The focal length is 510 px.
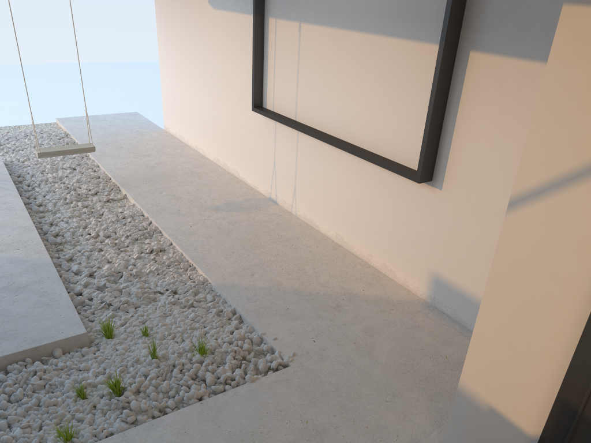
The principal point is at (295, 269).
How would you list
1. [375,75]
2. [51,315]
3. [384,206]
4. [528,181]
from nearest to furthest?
[528,181] < [51,315] < [375,75] < [384,206]

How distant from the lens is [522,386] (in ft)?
5.77

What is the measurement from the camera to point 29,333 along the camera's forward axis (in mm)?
2648

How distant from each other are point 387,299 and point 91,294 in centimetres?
183

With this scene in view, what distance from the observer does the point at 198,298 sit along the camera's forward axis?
3.18m

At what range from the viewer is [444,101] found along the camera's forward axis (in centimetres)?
273

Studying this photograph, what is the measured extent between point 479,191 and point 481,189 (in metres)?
0.01

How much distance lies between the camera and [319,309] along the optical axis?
309 cm

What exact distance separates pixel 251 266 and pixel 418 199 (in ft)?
3.93

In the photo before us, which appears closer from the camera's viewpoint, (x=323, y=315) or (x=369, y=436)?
(x=369, y=436)

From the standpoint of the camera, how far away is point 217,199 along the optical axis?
4.53 meters

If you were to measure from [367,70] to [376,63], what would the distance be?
0.29 ft

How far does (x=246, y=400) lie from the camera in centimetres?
239

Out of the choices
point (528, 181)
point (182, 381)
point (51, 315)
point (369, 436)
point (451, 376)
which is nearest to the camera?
point (528, 181)

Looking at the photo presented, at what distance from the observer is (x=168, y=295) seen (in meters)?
3.19

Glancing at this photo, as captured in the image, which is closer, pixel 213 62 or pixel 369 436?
pixel 369 436

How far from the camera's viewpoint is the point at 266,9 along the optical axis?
391 cm

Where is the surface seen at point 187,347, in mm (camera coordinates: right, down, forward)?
(-568, 412, 2691)

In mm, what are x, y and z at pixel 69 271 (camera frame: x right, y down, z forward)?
(-1493, 12, 3368)

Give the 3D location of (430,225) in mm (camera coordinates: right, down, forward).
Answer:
(807, -262, 3050)

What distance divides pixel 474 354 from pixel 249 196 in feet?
10.2

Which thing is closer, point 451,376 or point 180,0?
point 451,376

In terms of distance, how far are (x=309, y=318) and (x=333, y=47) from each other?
5.93 feet
